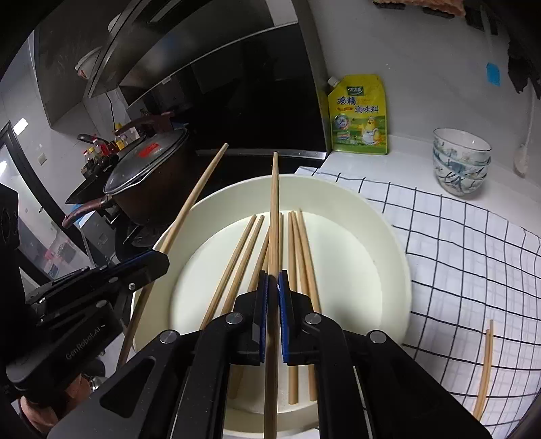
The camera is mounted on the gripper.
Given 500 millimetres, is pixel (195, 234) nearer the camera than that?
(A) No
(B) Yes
(B) Yes
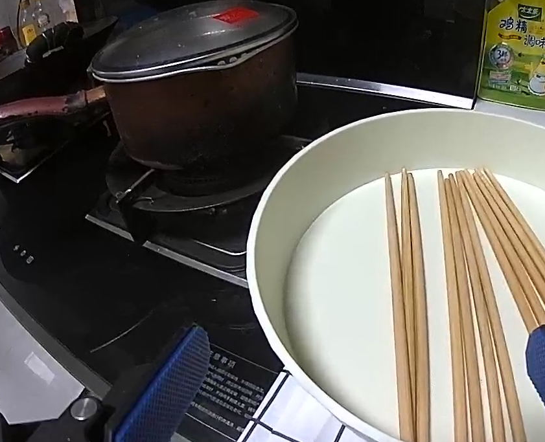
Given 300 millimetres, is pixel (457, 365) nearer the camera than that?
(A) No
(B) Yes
(B) Yes
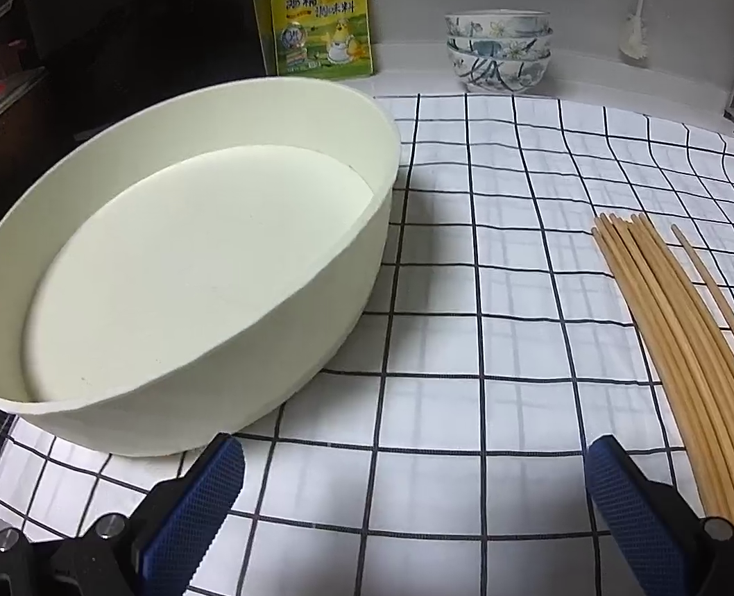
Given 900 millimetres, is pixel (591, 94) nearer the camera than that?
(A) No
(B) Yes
(B) Yes
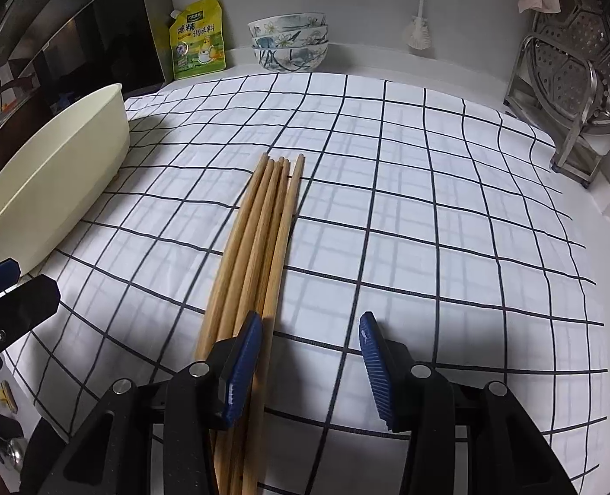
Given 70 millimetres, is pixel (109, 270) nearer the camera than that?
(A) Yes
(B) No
(B) No
